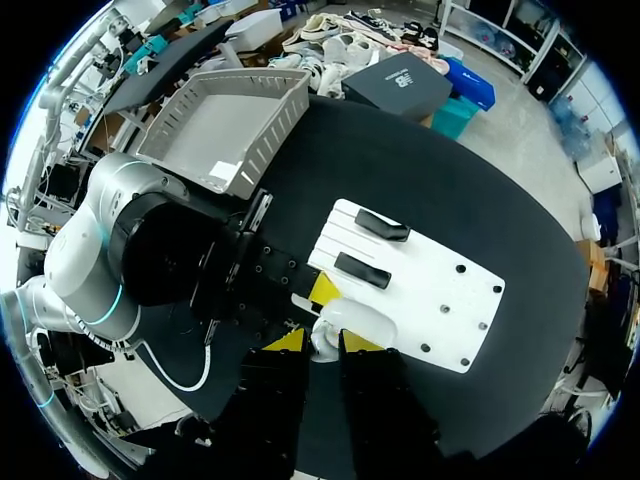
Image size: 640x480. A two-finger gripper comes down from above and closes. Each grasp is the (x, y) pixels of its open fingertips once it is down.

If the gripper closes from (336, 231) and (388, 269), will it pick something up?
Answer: No

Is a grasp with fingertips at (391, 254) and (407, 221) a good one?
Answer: Yes

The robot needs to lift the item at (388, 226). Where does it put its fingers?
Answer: [[373, 243], [386, 215]]

